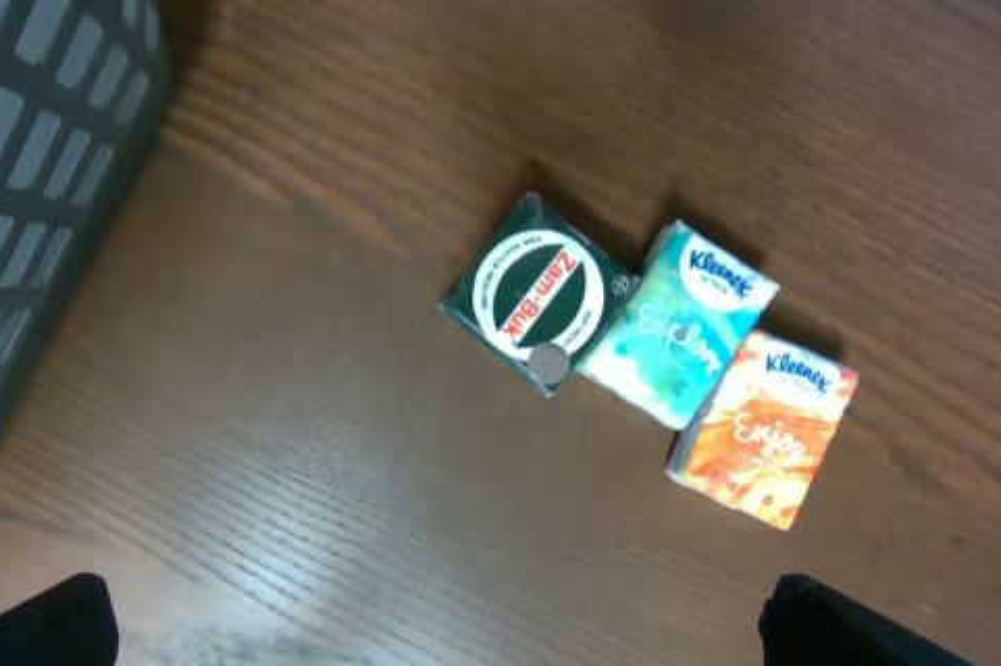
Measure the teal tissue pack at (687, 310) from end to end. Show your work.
Real size ≈ 7.3 cm
Endpoints: (629, 401), (725, 252)
Size in pixels = √((725 - 629)² + (401 - 252)²) = 177 px
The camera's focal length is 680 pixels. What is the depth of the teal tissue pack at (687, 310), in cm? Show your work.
Distance from the camera = focal length · real size / size in pixels = 680 · 7.3 / 177 = 28.0 cm
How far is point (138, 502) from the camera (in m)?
0.32
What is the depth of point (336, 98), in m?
0.31
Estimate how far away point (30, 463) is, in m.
0.32
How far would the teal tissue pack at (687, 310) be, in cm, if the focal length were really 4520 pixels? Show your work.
Distance from the camera = focal length · real size / size in pixels = 4520 · 7.3 / 177 = 186.4 cm
